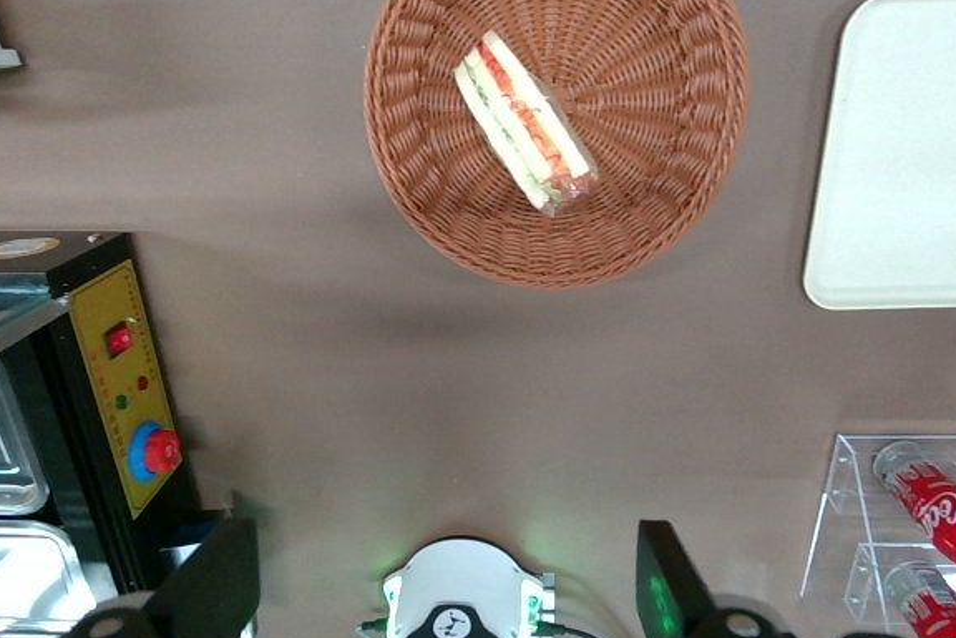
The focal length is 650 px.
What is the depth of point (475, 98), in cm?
48.9
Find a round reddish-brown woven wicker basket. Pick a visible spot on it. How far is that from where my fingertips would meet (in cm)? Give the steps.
Where the fingertips would meet: at (452, 529), depth ≈ 16.3 cm
Round reddish-brown woven wicker basket: at (608, 5), depth ≈ 50.2 cm
Forward = object depth - fingertip depth = 50.2 - 16.3 = 33.9 cm
Right of the fingertips ≈ 9.6 cm
Down from the fingertips ≈ -30.0 cm
Distance = sqrt(forward^2 + right^2 + down^2) = sqrt(33.9^2 + 9.6^2 + (-30.0)^2) = 46.3 cm
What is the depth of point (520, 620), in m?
0.684
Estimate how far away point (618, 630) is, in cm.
79.7
